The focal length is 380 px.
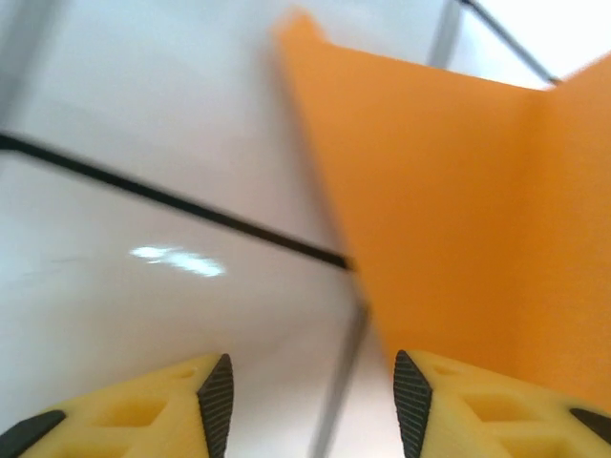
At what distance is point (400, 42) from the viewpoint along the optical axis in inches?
4.56

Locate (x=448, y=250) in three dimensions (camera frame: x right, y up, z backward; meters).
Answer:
(0.047, -0.006, -0.123)

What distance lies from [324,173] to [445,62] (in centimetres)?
6.1

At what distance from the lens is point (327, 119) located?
0.342 ft

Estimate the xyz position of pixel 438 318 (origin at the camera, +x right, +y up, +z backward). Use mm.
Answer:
(43, -28, -122)

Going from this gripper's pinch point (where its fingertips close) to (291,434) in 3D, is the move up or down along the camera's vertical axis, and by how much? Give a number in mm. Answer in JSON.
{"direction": "down", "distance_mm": 23}

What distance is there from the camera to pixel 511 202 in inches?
5.23

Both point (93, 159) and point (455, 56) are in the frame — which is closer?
point (93, 159)

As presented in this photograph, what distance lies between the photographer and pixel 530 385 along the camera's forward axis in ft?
0.231

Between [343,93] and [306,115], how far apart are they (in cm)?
1.3

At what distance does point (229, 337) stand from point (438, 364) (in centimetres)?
5.1

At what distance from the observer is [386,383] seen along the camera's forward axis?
0.404 feet

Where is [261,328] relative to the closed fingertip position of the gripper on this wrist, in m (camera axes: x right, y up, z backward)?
(-0.014, 0.009, -0.008)

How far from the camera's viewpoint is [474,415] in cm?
6.2

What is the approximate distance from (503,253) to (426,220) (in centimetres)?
3.6

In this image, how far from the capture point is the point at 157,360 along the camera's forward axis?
0.089 metres

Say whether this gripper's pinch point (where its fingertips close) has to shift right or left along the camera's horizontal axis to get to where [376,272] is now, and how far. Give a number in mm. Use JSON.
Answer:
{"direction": "right", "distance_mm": 19}

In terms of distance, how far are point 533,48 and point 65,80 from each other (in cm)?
16.1

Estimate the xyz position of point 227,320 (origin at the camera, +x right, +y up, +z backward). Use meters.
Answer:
(-0.020, -0.022, -0.096)

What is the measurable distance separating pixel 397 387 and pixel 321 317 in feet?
0.091

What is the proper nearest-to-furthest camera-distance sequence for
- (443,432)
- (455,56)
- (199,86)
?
(443,432) < (199,86) < (455,56)

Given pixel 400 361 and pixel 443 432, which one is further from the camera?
pixel 400 361

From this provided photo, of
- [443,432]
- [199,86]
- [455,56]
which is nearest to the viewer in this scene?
[443,432]

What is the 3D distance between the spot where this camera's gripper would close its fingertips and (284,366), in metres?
0.015

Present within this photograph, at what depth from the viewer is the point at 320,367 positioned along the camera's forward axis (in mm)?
111

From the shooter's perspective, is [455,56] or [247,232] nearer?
[247,232]

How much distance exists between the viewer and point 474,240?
0.127 metres
